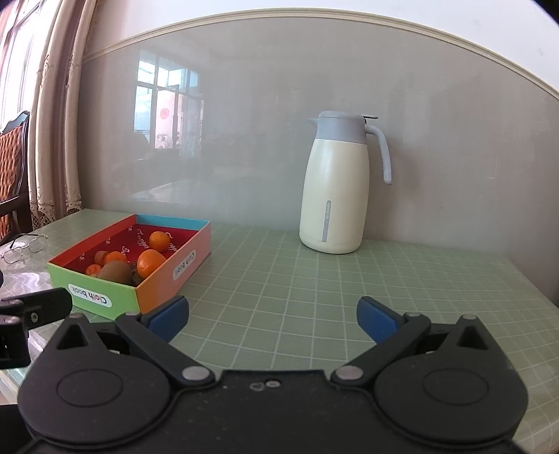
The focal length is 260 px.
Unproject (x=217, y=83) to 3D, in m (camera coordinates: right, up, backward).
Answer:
(-0.137, 0.373, -0.542)

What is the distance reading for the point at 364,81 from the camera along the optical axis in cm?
48.0

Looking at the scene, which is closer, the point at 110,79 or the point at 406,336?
the point at 406,336

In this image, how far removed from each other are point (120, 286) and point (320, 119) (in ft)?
1.368

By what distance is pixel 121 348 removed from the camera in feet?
0.245

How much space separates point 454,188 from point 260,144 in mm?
477

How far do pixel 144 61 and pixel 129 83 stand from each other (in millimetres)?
80

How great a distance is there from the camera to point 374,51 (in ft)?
1.464

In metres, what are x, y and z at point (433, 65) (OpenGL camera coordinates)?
(0.373, 0.404, -0.423)

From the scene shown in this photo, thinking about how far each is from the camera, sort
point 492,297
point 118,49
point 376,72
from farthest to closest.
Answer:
point 118,49 > point 376,72 > point 492,297

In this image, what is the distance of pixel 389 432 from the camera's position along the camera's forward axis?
0.037m

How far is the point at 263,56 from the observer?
1.646 feet

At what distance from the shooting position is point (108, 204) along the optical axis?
0.713 metres

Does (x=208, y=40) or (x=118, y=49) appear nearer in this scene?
(x=208, y=40)

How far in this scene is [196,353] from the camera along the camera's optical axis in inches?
9.26

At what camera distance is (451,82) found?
426mm

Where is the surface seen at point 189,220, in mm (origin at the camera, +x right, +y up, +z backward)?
(-151, 32, -450)

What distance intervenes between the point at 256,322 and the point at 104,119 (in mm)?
764

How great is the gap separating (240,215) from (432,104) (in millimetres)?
541

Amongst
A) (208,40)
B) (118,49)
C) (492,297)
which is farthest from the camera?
(118,49)

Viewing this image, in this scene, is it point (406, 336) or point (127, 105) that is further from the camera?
point (127, 105)

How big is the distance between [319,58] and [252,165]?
302 millimetres

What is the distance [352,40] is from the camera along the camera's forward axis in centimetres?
44.8
